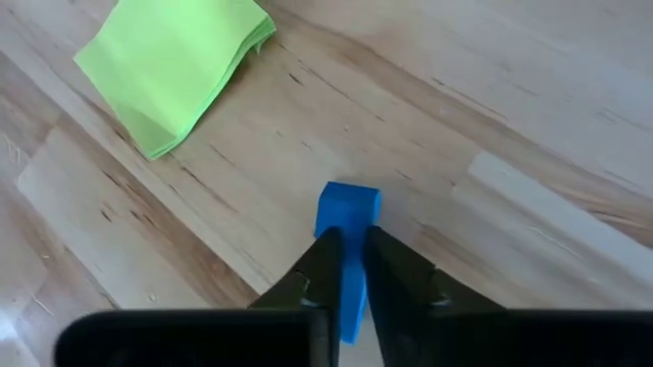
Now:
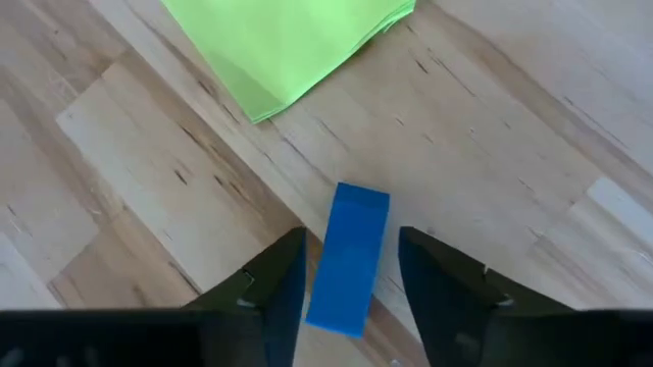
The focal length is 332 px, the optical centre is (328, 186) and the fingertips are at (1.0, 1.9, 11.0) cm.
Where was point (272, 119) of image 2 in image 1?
[172, 152]
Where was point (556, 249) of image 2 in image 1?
[443, 236]
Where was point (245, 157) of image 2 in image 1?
[152, 189]
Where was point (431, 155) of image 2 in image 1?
[311, 160]
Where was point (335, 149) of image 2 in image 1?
[225, 169]
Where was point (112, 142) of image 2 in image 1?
[55, 194]
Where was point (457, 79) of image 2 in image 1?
[329, 83]
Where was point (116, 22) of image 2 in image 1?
[53, 94]
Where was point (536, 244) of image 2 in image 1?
[424, 233]
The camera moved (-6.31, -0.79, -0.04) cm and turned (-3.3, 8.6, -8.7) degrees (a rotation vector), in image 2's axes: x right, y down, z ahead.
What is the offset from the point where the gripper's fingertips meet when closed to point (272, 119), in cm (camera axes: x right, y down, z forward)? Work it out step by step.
In image 1: (172, 152)
Lens distortion: small
Corrected for the turn = (172, 152) rotated by (3.3, -8.6, 8.7) degrees = (114, 99)
Disparity in x = 114 - 272 = -158 px
Pixels from centre = 114 - 328 = -214 px
Depth = (focal length * move right - pixels from centre * move ahead) / disparity = (332 * (-6.31) - (-214) * (-0.04)) / (-158) = (-2094.92 - 8.56) / (-158) = -2103.48 / (-158) = 13.3 cm
Right of the camera = (x - centre x) * depth / focal length = (272 - 328) * 13.3 / 332 = -2.2 cm
Down from the camera = (y - centre y) * depth / focal length = (119 - 186) * 13.3 / 332 = -2.7 cm
From the fingertips = (right, down, depth) - fingertips = (-2.2, -2.7, 13.3) - (1.0, 1.9, 11.0) = (-3.2, -4.6, 2.3) cm
If I closed now, would that point be between the fingertips? no
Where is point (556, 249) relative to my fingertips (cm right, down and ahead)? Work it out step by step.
In image 1: (443, 236)
Lens distortion: small
Corrected for the turn = (443, 236) rotated by (3.3, -8.6, 8.7) degrees = (382, 227)
Disparity in x = 382 - 556 = -174 px
Pixels from centre = 382 - 328 = 54 px
Depth = (focal length * move right - pixels from centre * move ahead) / disparity = (332 * (-6.31) - 54 * (-0.04)) / (-174) = (-2094.92 - (-2.16)) / (-174) = -2092.76 / (-174) = 12.0 cm
Right of the camera ~ 8.4 cm
Down from the camera ~ 2.3 cm
From the fingertips = (right, down, depth) - fingertips = (8.4, 2.3, 12.0) - (1.0, 1.9, 11.0) = (7.4, 0.4, 1.0) cm
If I closed now, would that point be between the fingertips? no
